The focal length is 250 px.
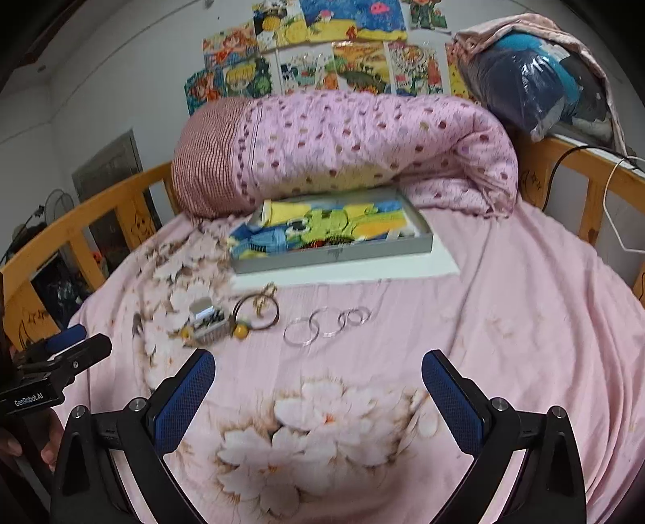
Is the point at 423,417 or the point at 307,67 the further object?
the point at 307,67

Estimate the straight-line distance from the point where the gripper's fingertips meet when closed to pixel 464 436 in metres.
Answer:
0.085

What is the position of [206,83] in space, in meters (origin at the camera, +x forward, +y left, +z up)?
(0.912, 0.601, 1.060)

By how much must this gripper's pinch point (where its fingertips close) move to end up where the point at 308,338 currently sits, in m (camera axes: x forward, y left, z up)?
(0.159, 0.013, -0.032)

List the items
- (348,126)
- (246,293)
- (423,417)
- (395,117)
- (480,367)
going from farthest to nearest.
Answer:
(348,126)
(395,117)
(246,293)
(480,367)
(423,417)

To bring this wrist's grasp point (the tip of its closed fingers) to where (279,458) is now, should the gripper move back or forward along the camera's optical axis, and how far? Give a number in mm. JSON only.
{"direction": "forward", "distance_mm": 40}

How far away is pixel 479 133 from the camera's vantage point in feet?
1.223

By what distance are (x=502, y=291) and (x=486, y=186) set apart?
0.299 m

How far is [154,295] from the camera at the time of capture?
408 mm

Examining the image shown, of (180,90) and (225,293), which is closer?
(225,293)

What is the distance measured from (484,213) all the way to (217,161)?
66.0cm

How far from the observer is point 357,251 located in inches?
15.34

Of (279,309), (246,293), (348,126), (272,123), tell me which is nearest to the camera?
(279,309)

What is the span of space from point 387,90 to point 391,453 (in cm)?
135.4

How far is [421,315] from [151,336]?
0.391 m

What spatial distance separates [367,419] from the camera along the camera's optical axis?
193 mm

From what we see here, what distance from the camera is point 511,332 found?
0.218 meters

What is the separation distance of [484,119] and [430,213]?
264 mm

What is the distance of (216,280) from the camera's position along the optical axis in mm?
406

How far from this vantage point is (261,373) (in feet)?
0.833

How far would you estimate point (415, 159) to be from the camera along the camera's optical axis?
46.3 centimetres

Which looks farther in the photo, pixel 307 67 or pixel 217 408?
pixel 307 67

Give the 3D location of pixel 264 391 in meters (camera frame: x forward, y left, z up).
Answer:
(0.235, 0.055, -0.115)

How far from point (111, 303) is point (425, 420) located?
55.8 cm

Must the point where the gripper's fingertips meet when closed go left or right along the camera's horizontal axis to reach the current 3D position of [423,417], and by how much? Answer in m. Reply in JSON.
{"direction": "right", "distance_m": 0.088}

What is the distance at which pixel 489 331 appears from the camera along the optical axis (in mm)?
230

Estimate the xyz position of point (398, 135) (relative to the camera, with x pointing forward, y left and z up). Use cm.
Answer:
(42.4, -16.4, 29.6)
